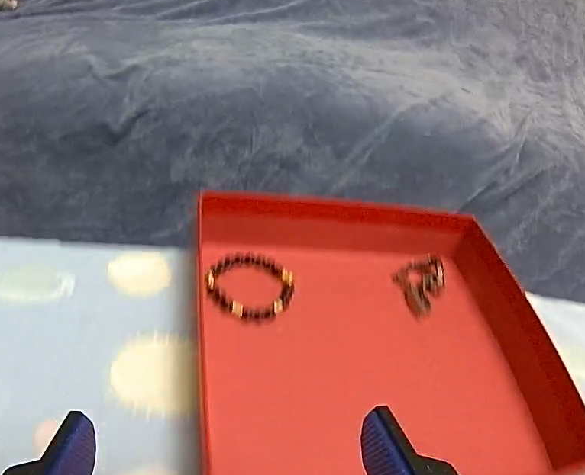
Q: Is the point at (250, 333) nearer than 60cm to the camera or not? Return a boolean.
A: True
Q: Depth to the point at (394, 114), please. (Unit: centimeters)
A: The point at (394, 114) sits about 76.6cm away.
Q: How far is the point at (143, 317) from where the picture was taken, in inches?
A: I'd say 11.9in.
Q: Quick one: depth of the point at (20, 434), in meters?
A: I'd estimate 0.213m.
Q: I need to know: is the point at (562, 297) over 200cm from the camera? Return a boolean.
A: False
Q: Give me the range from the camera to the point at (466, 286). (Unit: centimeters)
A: The point at (466, 286) sits about 40.1cm away.
